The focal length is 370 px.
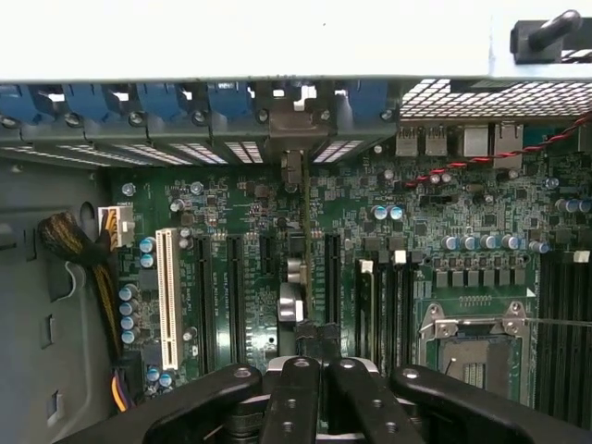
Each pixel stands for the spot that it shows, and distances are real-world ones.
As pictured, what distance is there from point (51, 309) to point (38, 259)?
0.027 metres

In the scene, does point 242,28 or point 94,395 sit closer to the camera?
point 242,28

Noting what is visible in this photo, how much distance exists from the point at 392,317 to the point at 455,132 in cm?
12.0

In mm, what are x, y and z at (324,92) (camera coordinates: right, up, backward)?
(9, 43, -117)

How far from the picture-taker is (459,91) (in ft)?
0.341

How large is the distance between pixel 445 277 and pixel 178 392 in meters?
0.187

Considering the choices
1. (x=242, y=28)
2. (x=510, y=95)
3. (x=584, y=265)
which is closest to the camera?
(x=242, y=28)

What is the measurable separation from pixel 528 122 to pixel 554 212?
7.3cm

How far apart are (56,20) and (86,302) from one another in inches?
6.68

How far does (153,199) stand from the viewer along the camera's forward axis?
0.738ft

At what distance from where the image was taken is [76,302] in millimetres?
194

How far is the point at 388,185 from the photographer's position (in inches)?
9.08

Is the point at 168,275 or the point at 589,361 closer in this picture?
the point at 168,275

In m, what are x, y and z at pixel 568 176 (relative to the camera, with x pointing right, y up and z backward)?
(0.179, 0.033, -0.236)

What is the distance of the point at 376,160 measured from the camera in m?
0.228

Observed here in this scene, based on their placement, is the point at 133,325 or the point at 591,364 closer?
the point at 133,325

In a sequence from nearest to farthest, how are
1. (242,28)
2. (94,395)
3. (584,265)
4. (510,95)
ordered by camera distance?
(242,28)
(510,95)
(94,395)
(584,265)

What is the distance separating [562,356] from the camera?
0.243 meters

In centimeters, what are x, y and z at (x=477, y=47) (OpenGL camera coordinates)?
(4.0, 3.9, -7.9)

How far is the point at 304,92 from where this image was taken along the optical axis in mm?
116

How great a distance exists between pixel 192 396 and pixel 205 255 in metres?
0.140

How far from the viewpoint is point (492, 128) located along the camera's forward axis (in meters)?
0.204

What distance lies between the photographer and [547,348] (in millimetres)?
241
